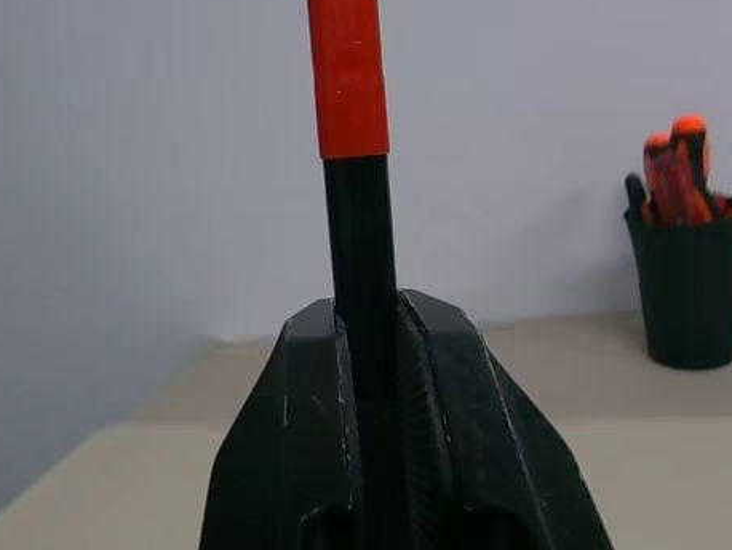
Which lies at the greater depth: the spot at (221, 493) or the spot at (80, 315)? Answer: The spot at (80, 315).
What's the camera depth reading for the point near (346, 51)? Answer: Approximately 9.2 cm.
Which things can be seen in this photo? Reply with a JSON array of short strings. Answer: ["gripper fingers", "upright two-coloured stick-like object", "cup", "handled tools in the cup", "flat pale surface", "wall"]
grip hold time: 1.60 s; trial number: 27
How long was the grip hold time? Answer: 1.60 s
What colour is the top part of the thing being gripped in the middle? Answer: The top part is red.
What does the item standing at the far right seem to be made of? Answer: Probably plastic
